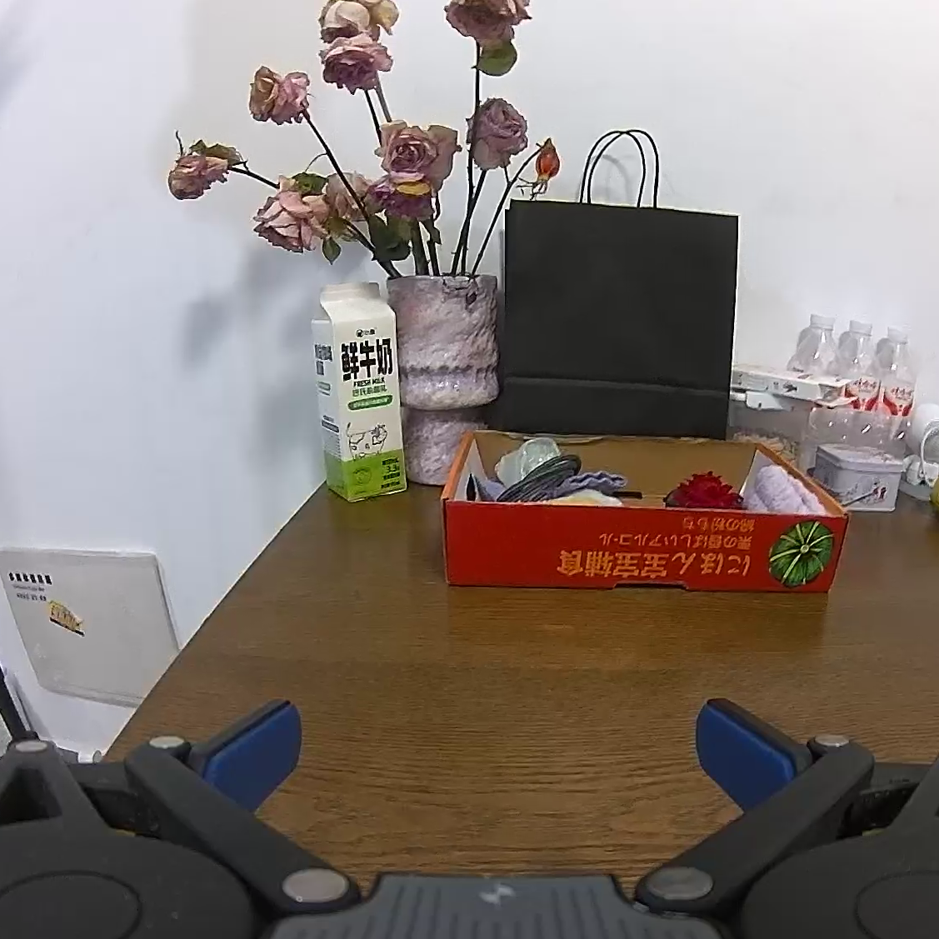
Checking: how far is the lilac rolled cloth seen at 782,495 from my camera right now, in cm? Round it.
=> 48
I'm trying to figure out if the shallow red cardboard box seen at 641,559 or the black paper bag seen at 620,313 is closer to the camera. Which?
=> shallow red cardboard box
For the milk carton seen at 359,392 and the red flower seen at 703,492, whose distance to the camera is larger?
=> milk carton
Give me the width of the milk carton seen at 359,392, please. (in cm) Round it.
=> 9
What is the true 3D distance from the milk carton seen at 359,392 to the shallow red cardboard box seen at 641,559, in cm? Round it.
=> 34
